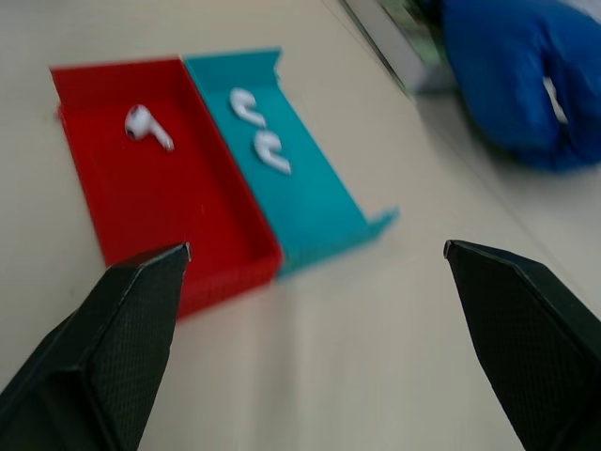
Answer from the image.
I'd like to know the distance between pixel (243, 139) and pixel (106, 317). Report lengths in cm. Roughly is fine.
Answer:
21
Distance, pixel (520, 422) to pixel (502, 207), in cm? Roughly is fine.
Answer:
27
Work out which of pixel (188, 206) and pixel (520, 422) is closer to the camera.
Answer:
pixel (520, 422)
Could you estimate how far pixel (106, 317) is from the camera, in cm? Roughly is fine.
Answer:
6
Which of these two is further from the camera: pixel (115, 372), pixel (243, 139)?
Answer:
pixel (243, 139)
